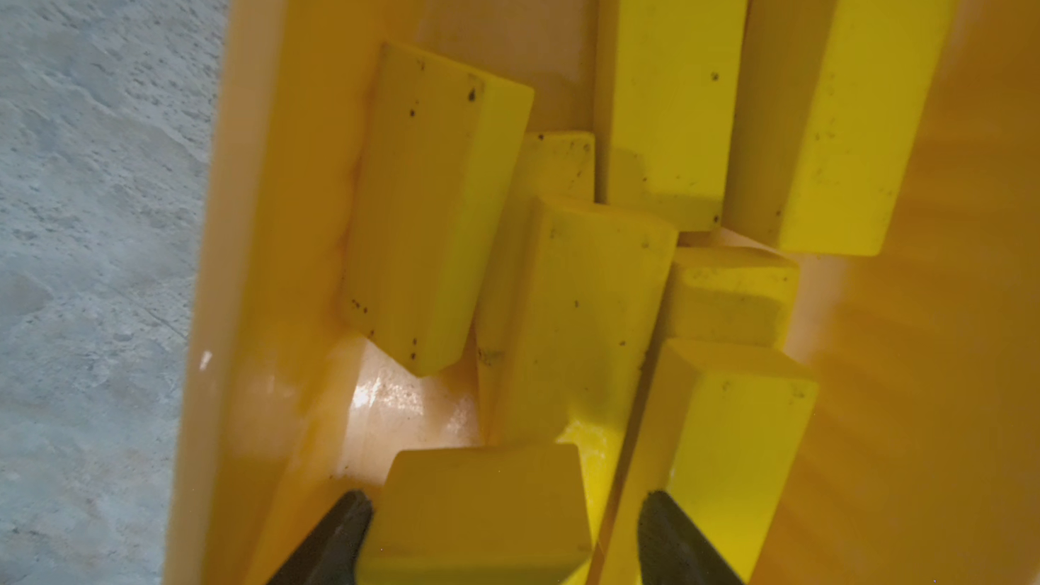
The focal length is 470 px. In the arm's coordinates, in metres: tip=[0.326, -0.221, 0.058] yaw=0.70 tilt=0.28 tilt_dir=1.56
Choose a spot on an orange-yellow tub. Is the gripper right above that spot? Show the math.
Orange-yellow tub: pixel (1001, 348)
Where the gripper would land: (508, 506)
Error right in the picture: about 0.110 m
Error up in the picture: about 0.024 m
Picture right, in the arm's axes = (cos(yaw), sin(yaw)) = (cos(0.70), sin(0.70)) = (0.765, 0.644)
Picture up, in the arm's axes = (-sin(yaw), cos(yaw)) = (-0.644, 0.765)
Move = error right * picture right + error up * picture up = 0.110 * (0.765, 0.644) + 0.024 * (-0.644, 0.765) = (0.069, 0.089) m
Goal = tip + move = (0.326, -0.221) + (0.069, 0.089) = (0.395, -0.132) m
Distance to move = sqrt(0.069^2 + 0.089^2) = 0.113 m
Lined up (within 0.02 m)? 0.113 >= 0.02, so no
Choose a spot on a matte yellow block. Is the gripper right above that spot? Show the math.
Matte yellow block: pixel (449, 115)
Where the gripper would land: (508, 506)
Error right in the picture: about -0.008 m
Error up in the picture: about 0.071 m
Picture right, in the arm's axes = (cos(yaw), sin(yaw)) = (cos(0.70), sin(0.70)) = (0.765, 0.644)
Picture up, in the arm's axes = (-sin(yaw), cos(yaw)) = (-0.644, 0.765)
Move = error right * picture right + error up * picture up = -0.008 * (0.765, 0.644) + 0.071 * (-0.644, 0.765) = (-0.052, 0.049) m
Goal = tip + move = (0.326, -0.221) + (-0.052, 0.049) = (0.274, -0.172) m
Distance to move = sqrt((-0.052)^2 + 0.049^2) = 0.071 m
Lined up (within 0.02 m)? 0.071 >= 0.02, so no
